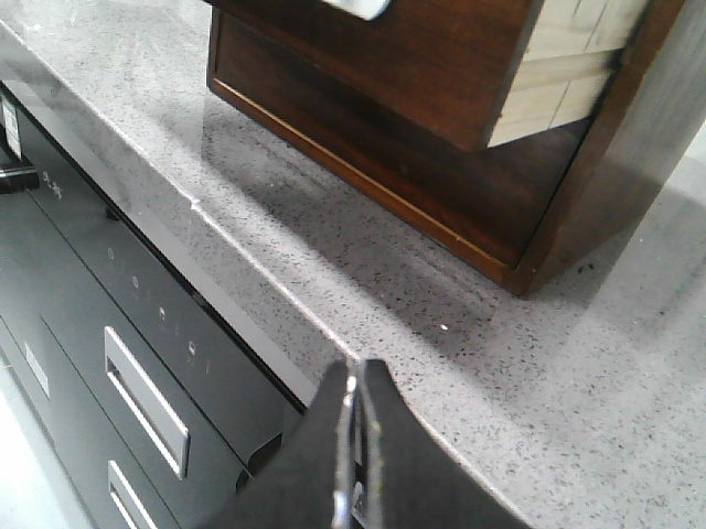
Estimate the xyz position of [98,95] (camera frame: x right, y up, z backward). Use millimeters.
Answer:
(-212, 130, -447)

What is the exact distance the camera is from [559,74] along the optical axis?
23.1 centimetres

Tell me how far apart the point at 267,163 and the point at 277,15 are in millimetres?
154

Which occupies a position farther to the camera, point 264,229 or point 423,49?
point 264,229

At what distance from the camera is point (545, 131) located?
0.974 feet

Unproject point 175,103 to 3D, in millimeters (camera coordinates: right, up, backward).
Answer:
(-157, 130, -471)

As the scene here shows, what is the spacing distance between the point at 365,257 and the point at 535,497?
16.6cm

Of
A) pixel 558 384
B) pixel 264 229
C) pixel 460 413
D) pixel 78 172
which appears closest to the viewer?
pixel 460 413

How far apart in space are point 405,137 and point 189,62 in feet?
1.01

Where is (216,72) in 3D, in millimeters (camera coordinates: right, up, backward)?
(-130, 168, -503)

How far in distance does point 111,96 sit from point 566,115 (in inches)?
14.40

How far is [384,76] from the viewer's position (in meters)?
0.23

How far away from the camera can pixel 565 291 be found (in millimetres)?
359

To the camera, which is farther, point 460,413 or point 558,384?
point 558,384

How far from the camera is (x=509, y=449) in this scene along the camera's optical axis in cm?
24.2

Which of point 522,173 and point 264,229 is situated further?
point 264,229

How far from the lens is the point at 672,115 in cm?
35.1

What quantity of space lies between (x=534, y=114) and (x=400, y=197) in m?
0.16

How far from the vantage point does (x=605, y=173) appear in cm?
30.9

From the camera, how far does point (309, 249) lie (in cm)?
33.4

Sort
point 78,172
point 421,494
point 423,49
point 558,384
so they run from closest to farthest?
point 421,494
point 423,49
point 558,384
point 78,172

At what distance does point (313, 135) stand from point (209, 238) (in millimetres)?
137

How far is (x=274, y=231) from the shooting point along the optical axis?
343 millimetres
